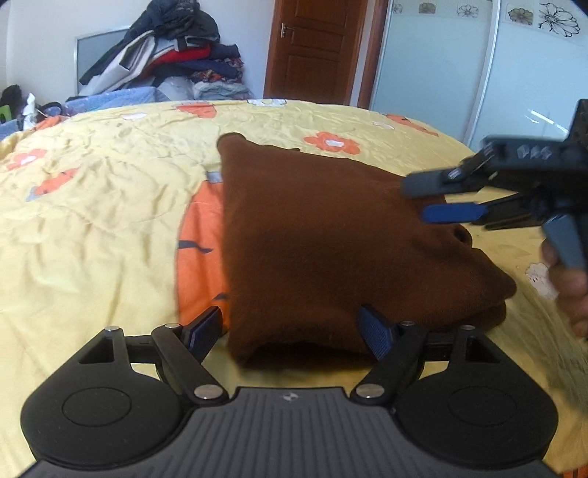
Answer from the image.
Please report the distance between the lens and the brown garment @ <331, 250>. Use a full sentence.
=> The camera sees the brown garment @ <331, 250> at a depth of 164 mm.
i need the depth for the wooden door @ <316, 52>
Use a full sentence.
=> The wooden door @ <316, 52> is at a depth of 2088 mm.
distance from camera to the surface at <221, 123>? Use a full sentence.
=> The image puts the surface at <221, 123> at a depth of 461 mm.
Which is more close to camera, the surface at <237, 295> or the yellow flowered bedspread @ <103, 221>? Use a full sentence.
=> Of the surface at <237, 295> and the yellow flowered bedspread @ <103, 221>, nearest the camera position is the surface at <237, 295>.
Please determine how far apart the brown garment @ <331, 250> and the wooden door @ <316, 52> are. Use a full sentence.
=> A string stretched from the brown garment @ <331, 250> to the wooden door @ <316, 52> would measure 2634 mm.
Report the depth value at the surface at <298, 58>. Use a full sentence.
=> The surface at <298, 58> is at a depth of 2090 mm.
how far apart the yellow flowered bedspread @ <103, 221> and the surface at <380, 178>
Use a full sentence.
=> The yellow flowered bedspread @ <103, 221> and the surface at <380, 178> are 273 mm apart.
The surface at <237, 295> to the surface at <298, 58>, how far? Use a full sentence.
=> Taking depth into account, the surface at <237, 295> and the surface at <298, 58> are 2604 mm apart.
